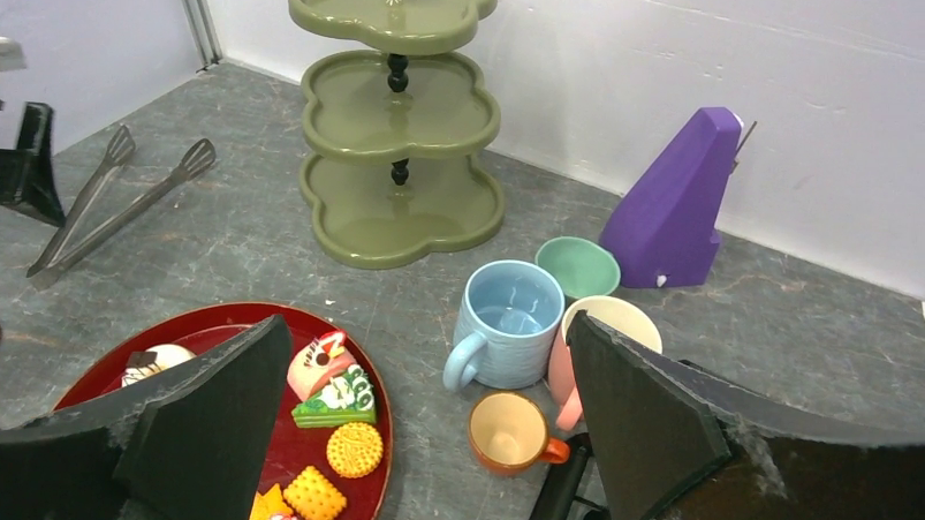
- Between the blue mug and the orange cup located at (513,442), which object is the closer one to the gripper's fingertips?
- the orange cup
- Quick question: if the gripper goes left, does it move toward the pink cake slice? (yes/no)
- yes
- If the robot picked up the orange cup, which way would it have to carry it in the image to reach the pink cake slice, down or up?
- up
